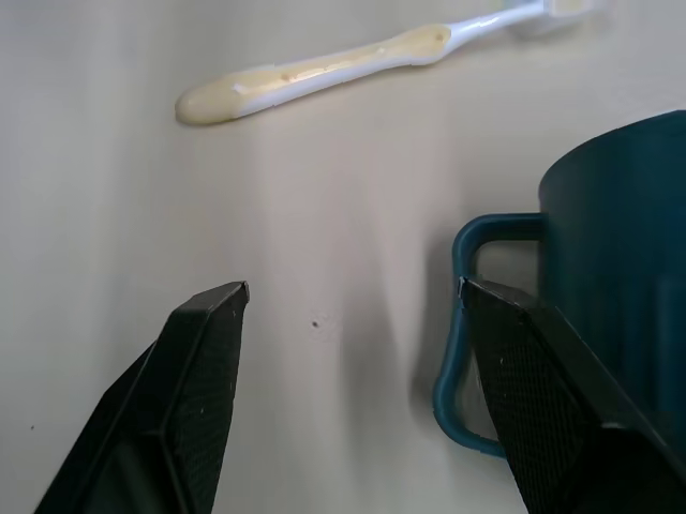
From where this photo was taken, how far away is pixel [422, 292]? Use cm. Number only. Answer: 15.4
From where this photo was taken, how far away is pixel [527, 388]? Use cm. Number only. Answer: 6.9
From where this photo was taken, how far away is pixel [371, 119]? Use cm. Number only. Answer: 18.2
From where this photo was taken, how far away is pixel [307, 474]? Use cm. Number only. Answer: 13.4
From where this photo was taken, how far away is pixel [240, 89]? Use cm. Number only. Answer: 17.6
